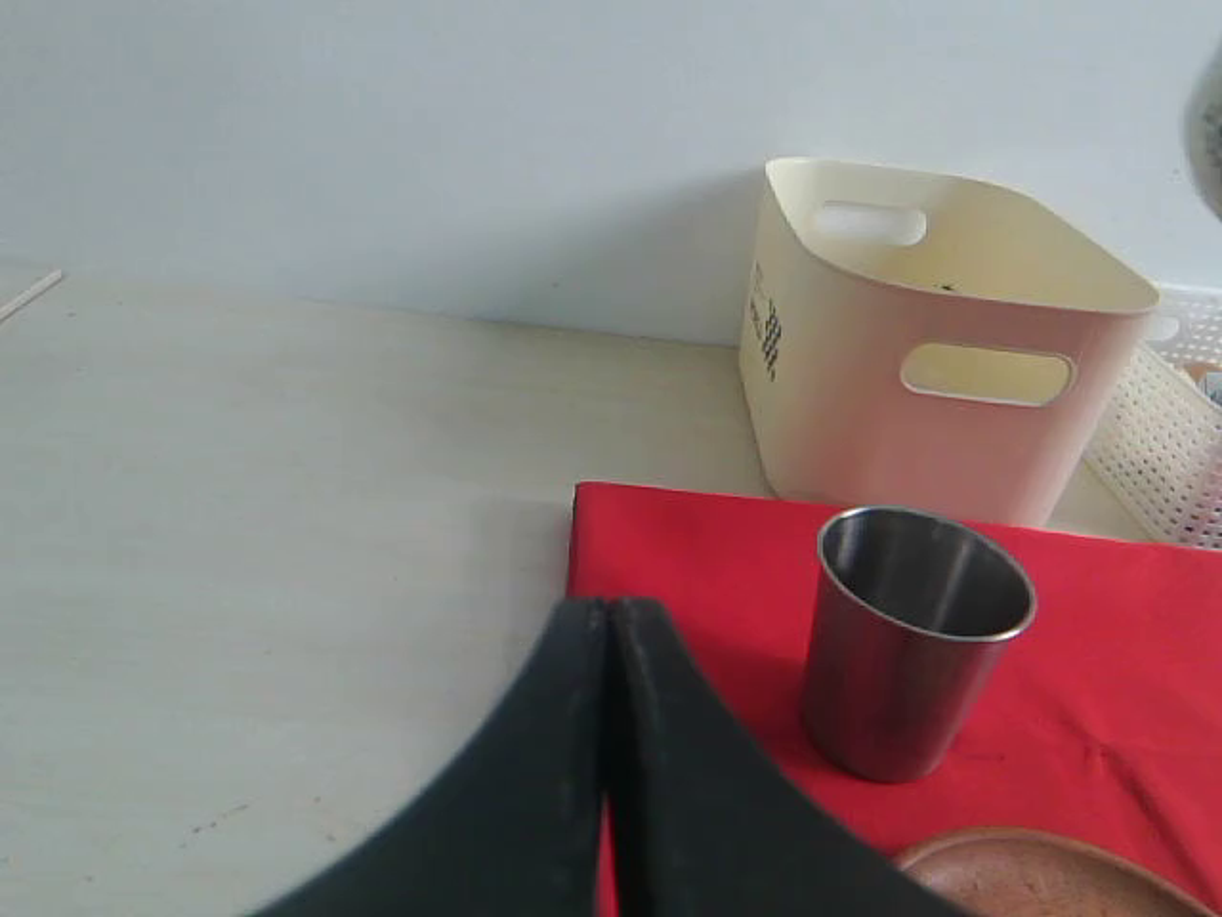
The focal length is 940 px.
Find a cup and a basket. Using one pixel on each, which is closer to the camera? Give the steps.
Cup: at (923, 600), depth ~ 36.0 cm
Basket: at (940, 335), depth ~ 43.4 cm
Compare the depths: 36.0 < 43.4
Answer: cup
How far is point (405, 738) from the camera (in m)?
0.35
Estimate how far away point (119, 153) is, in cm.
62.9
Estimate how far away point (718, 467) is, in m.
0.55
